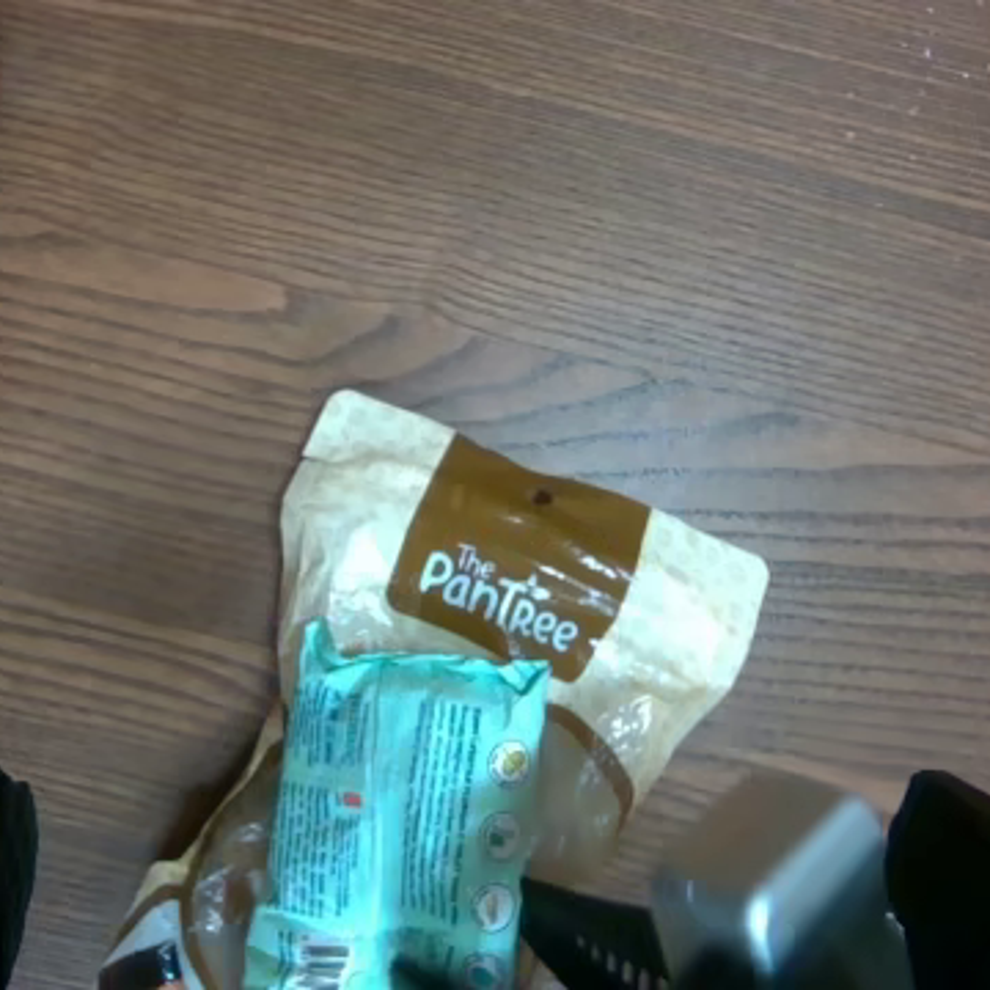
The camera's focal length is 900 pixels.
Tell me the horizontal and vertical moves to align the end effector with the small teal packet. In cm, please. Tell me briefly.
Slide 1.1 centimetres to the left and 11.7 centimetres down.
How far is the small teal packet beyond where the jaws currently end, along the gripper axis in cm? Tell me briefly.
About 10.6 centimetres along the axis.
